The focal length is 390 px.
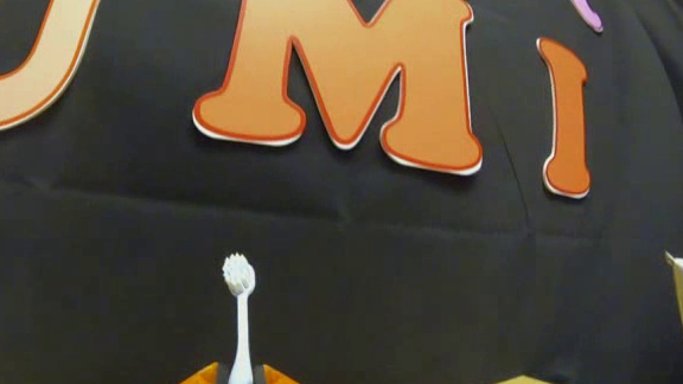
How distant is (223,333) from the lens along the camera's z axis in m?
0.386

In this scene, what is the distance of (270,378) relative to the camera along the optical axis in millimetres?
118

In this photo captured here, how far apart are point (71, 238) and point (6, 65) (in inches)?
9.98

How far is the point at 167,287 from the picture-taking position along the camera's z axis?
0.363 m

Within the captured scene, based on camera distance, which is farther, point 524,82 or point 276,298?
point 524,82

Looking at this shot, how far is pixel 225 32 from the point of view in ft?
1.261

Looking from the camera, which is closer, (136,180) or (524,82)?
(136,180)

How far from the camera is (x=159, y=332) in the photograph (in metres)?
0.359

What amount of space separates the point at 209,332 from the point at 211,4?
43.7cm

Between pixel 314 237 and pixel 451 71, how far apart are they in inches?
12.50

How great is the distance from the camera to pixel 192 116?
14.60 inches

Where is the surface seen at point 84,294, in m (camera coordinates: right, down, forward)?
(-0.271, 0.129, 0.327)

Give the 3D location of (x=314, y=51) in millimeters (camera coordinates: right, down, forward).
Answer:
(-23, -188, 421)

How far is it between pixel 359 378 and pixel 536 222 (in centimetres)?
38.2

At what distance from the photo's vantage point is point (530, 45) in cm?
56.5

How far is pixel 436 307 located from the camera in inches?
19.14

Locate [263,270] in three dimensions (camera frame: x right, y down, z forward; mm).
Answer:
(-83, 99, 402)

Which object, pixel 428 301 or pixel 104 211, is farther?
pixel 428 301

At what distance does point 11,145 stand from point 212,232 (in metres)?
0.260

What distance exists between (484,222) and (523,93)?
0.809ft

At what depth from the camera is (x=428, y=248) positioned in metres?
0.486
